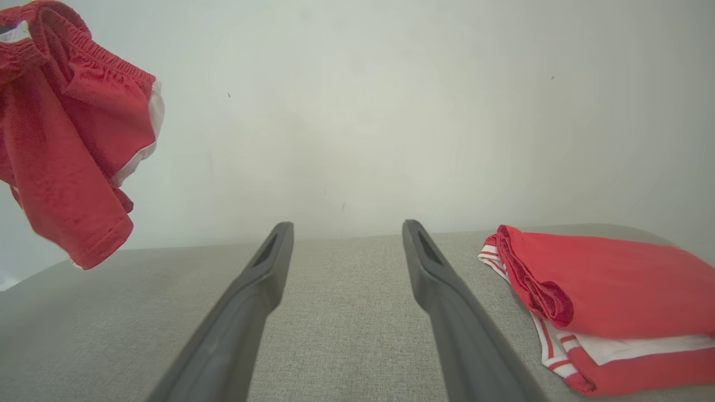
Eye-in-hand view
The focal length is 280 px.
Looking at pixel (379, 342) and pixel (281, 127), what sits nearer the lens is pixel (379, 342).
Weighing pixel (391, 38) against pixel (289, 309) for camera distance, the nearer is pixel (289, 309).
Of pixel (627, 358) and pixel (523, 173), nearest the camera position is pixel (627, 358).
